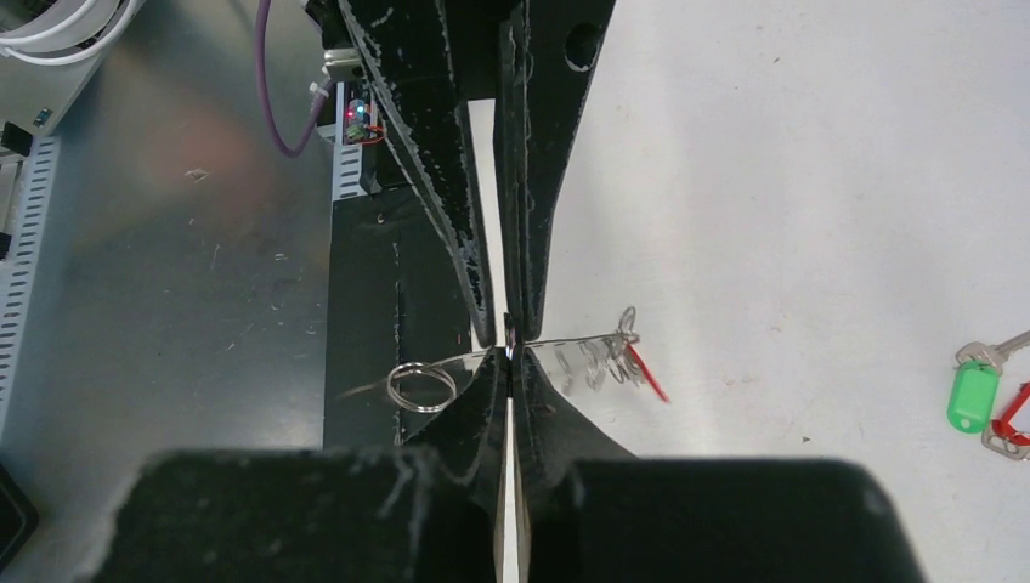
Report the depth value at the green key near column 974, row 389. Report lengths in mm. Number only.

340

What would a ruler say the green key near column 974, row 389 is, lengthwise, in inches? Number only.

1.9

